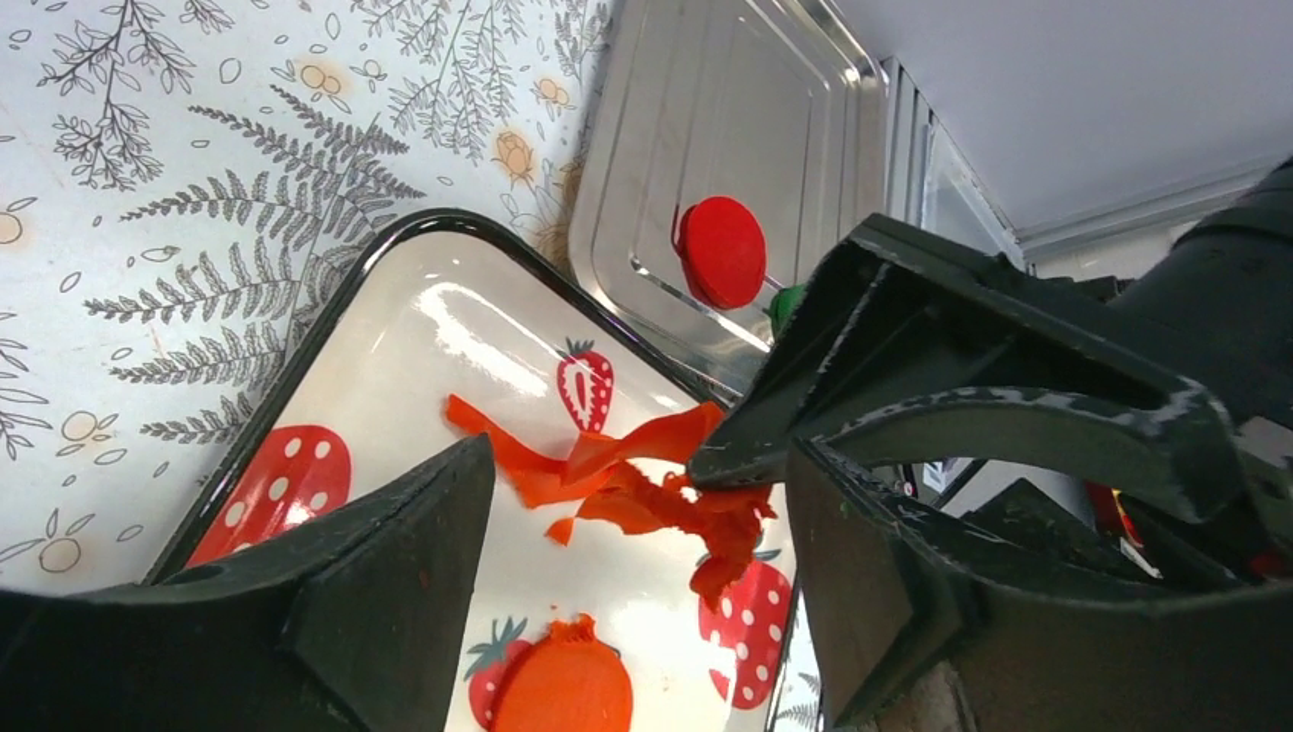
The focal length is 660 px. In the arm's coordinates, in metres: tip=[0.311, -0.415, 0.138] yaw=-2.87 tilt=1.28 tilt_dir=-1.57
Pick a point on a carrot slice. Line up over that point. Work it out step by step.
Carrot slice: pixel (567, 685)
Where the gripper would land: (423, 498)
Offset right in the image ≈ 0.064 m
Offset up in the image ≈ -0.068 m
Image right, in the arm's axes = (cos(yaw), sin(yaw)) = (cos(-2.87), sin(-2.87)) = (-0.963, -0.268)
Image up, in the arm's axes = (-sin(yaw), cos(yaw)) = (0.268, -0.963)
Move = offset right × image right + offset up × image up = 0.064 × (-0.963, -0.268) + (-0.068) × (0.268, -0.963) = (-0.080, 0.048) m
New position = tip + move = (0.311, -0.415) + (-0.080, 0.048) = (0.231, -0.367) m
Length of the move = √((-0.080)² + 0.048²) = 0.093 m
Lined up before the move (within 0.02 m)? 0.093 ≥ 0.02, so no
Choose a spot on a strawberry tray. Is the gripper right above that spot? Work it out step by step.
Strawberry tray: pixel (455, 319)
Where the gripper would land: (423, 498)
Offset right in the image ≈ 0.002 m
Offset up in the image ≈ 0.068 m
Image right, in the arm's axes = (cos(yaw), sin(yaw)) = (cos(-2.87), sin(-2.87)) = (-0.963, -0.268)
Image up, in the arm's axes = (-sin(yaw), cos(yaw)) = (0.268, -0.963)
Move = offset right × image right + offset up × image up = 0.002 × (-0.963, -0.268) + 0.068 × (0.268, -0.963) = (0.016, -0.066) m
New position = tip + move = (0.311, -0.415) + (0.016, -0.066) = (0.327, -0.481) m
Length of the move = √(0.016² + (-0.066)²) = 0.068 m
Lined up (within 0.02 m)? 0.068 ≥ 0.02, so no
